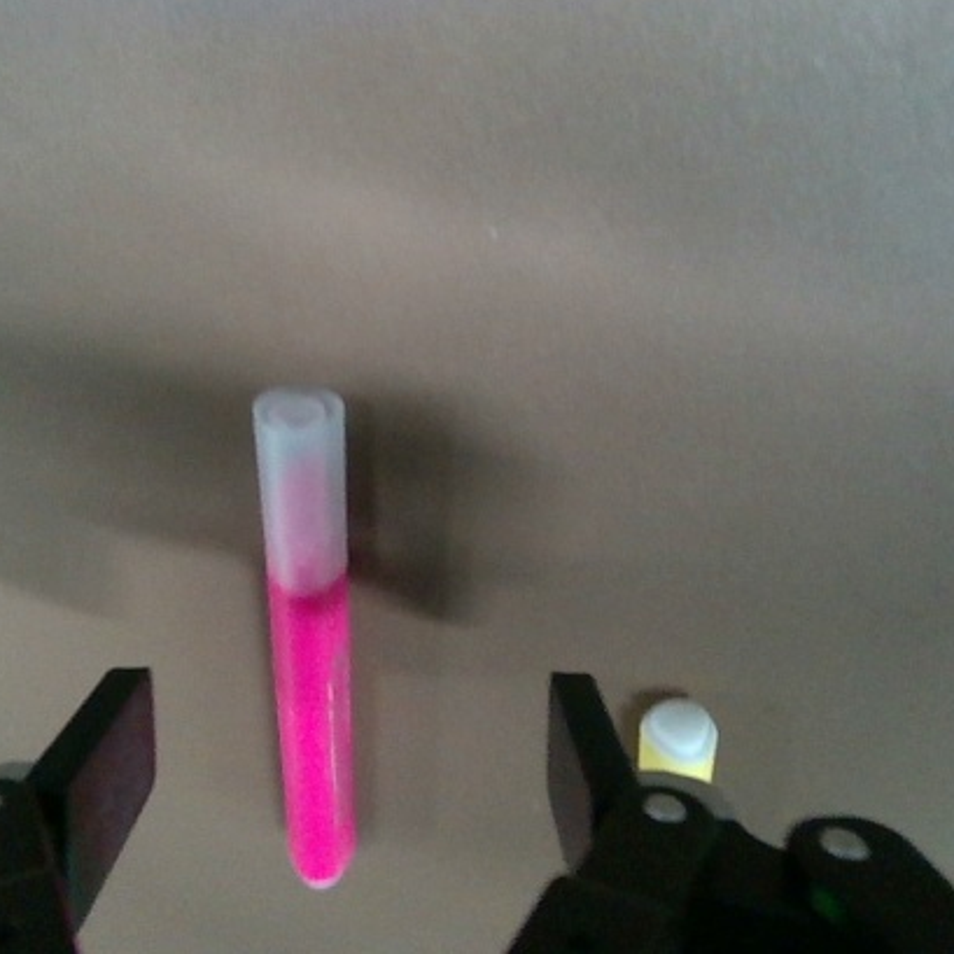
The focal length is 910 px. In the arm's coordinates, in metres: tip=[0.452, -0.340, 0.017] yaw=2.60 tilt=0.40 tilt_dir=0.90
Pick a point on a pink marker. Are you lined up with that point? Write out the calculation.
Pink marker: at (309, 642)
Spot straight below the gripper: (360, 653)
Gap right in the image ≈ -0.008 m
Gap up in the image ≈ 0.010 m
Image right, in the arm's axes = (cos(yaw), sin(yaw)) = (cos(2.60), sin(2.60)) = (-0.857, 0.516)
Image up, in the arm's axes = (-sin(yaw), cos(yaw)) = (-0.516, -0.857)
Move = gap right × image right + gap up × image up = -0.008 × (-0.857, 0.516) + 0.010 × (-0.516, -0.857) = (0.002, -0.013) m
Target = tip + move = (0.452, -0.340) + (0.002, -0.013) = (0.454, -0.353) m
Length of the move = √(0.002² + (-0.013)²) = 0.013 m
Lined up (within 0.02 m)? 0.013 < 0.02, so yes
